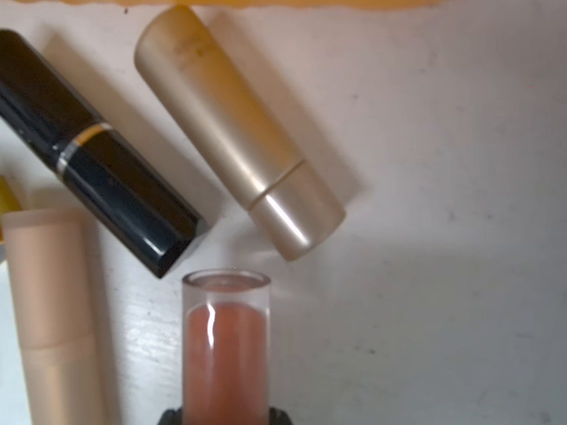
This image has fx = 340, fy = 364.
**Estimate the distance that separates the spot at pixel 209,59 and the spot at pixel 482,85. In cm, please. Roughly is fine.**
7 centimeters

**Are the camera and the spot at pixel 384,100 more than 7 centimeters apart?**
yes

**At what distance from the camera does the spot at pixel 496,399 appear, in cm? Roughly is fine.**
11 centimeters

